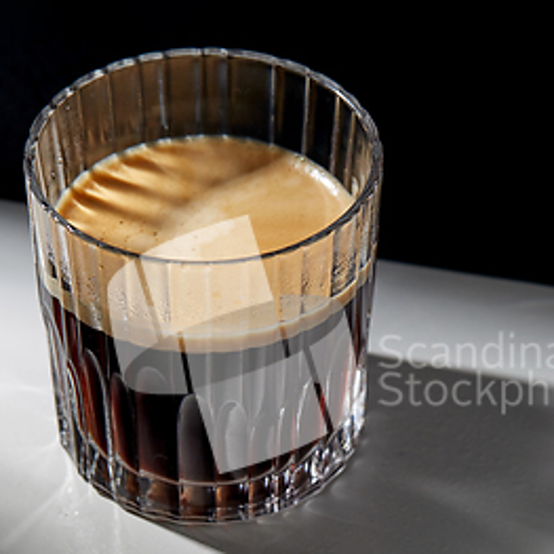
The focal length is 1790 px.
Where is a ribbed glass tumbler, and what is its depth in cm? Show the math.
Pixel: (207, 327)
Opposite edges: (199, 49), (215, 521)
Size in the image = √((215 - 199)² + (521 - 49)²) = 472 px
Actual size ≈ 11.2 cm
Depth = focal length · actual size / size in the image = 1790 · 11.2 / 472 = 42.5 cm
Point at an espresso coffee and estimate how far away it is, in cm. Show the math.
Pixel: (205, 323)
Opposite edges: (205, 137), (209, 517)
Size in the image = √((209 - 205)² + (517 - 137)²) = 380 px
Actual size ≈ 9.0 cm
Depth = focal length · actual size / size in the image = 1790 · 9.0 / 380 = 42.4 cm
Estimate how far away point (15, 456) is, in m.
0.450
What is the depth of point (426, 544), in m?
0.434
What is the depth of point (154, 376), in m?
0.412
